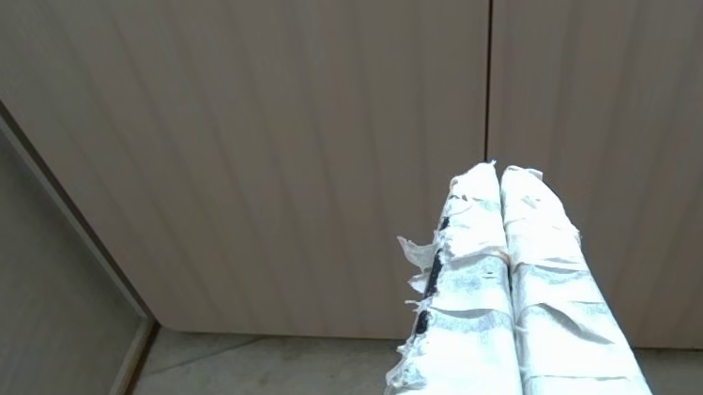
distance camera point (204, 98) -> Roughly 555 mm.
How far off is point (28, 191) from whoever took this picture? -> Roughly 710 mm.
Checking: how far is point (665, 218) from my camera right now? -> Roughly 572 mm.
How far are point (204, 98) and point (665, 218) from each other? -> Roughly 446 mm.
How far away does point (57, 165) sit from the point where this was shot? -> Roughly 655 mm.
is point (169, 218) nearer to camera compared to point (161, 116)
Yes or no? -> No.
